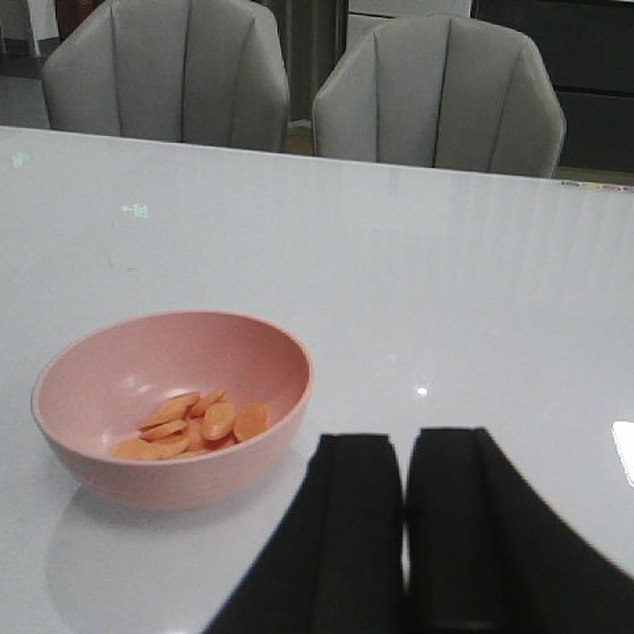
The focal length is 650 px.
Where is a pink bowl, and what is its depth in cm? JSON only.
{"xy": [115, 375], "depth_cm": 37.3}
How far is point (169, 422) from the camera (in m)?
0.371
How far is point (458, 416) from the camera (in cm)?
41.9
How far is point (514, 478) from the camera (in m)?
0.099
